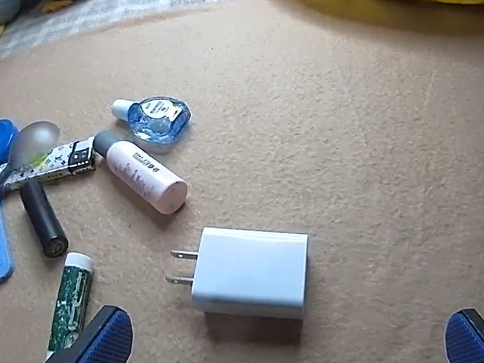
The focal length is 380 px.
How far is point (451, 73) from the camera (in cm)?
23.9
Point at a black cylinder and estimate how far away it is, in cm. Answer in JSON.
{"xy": [41, 216], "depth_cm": 18.0}
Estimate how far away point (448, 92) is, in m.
0.229
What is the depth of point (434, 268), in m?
0.171
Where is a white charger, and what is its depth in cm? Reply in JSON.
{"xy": [246, 271], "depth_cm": 15.2}
